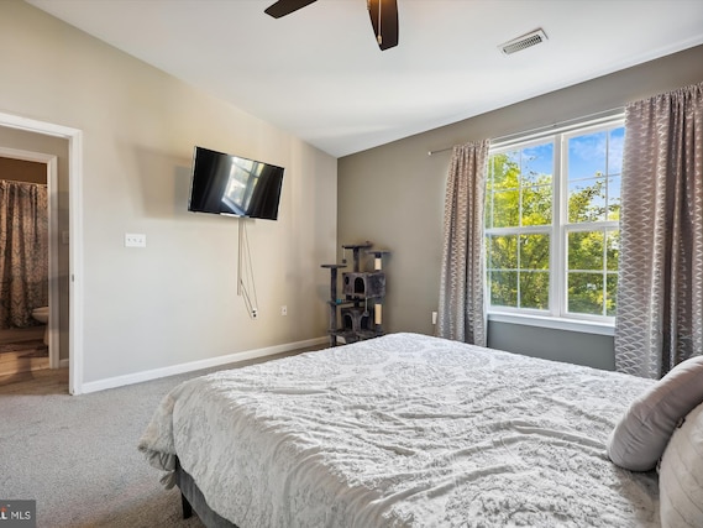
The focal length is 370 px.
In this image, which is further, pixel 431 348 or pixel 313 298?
pixel 313 298

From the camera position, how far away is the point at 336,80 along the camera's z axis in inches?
121

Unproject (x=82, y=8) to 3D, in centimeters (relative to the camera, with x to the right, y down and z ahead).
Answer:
(-195, -185, 263)

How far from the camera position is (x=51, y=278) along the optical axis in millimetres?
3585

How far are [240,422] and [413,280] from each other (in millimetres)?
2907

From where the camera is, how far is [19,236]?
193 inches

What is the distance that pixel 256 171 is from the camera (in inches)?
145

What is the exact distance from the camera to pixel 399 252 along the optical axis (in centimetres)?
403

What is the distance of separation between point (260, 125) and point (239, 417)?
11.4 feet

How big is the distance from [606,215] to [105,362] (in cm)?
414

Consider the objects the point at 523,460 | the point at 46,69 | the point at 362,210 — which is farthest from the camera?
the point at 362,210

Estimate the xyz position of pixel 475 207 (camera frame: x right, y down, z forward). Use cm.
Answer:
(109, -51, 329)

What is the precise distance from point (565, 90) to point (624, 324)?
1.79 meters

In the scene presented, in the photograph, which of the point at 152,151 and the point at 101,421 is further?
the point at 152,151

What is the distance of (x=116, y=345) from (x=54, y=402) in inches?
22.0

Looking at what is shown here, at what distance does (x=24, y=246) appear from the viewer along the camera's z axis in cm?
494

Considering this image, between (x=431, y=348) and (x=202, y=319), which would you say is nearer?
(x=431, y=348)

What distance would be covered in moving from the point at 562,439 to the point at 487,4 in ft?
7.44

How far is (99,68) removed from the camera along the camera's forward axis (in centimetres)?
300

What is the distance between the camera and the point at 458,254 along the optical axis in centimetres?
336

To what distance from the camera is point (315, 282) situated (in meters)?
4.61

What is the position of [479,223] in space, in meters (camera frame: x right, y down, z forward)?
(1.12, -0.36, 3.24)

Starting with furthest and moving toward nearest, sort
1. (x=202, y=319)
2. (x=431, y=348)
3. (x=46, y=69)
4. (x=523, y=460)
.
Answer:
(x=202, y=319), (x=46, y=69), (x=431, y=348), (x=523, y=460)
